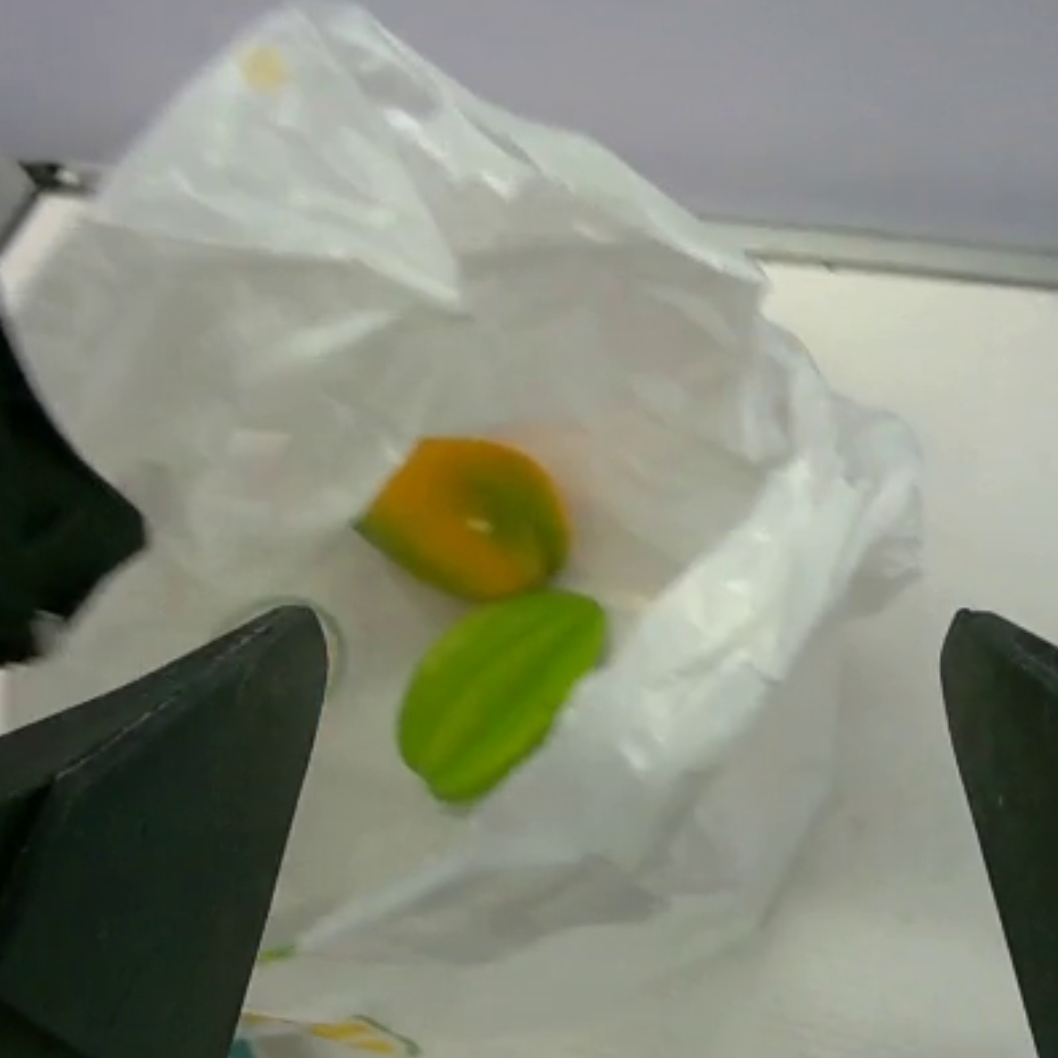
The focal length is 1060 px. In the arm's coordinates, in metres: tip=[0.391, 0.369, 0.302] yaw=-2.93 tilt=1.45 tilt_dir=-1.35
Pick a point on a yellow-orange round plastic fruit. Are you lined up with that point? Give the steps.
Yellow-orange round plastic fruit: pixel (472, 520)
Going straight down, the gripper lands at: (721, 976)
Error right in the picture ≈ -0.090 m
Error up in the picture ≈ 0.158 m
Picture right, in the arm's axes = (cos(yaw), sin(yaw)) = (cos(-2.93), sin(-2.93)) = (-0.978, -0.210)
Picture up, in the arm's axes = (-sin(yaw), cos(yaw)) = (0.210, -0.978)
Move = error right × picture right + error up × picture up = -0.090 × (-0.978, -0.210) + 0.158 × (0.210, -0.978) = (0.121, -0.136) m
Target = tip + move = (0.391, 0.369) + (0.121, -0.136) = (0.512, 0.233) m
Length of the move = √(0.121² + (-0.136)²) = 0.182 m
Lined up (within 0.02 m)? 0.182 ≥ 0.02, so no
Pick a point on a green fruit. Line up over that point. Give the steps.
Green fruit: pixel (486, 695)
Going straight down, the gripper lands at: (721, 976)
Error right in the picture ≈ -0.084 m
Error up in the picture ≈ 0.092 m
Picture right, in the arm's axes = (cos(yaw), sin(yaw)) = (cos(-2.93), sin(-2.93)) = (-0.978, -0.210)
Picture up, in the arm's axes = (-sin(yaw), cos(yaw)) = (0.210, -0.978)
Move = error right × picture right + error up × picture up = -0.084 × (-0.978, -0.210) + 0.092 × (0.210, -0.978) = (0.101, -0.072) m
Target = tip + move = (0.391, 0.369) + (0.101, -0.072) = (0.492, 0.297) m
Length of the move = √(0.101² + (-0.072)²) = 0.124 m
Already lined up (within 0.02 m)? 0.124 ≥ 0.02, so no
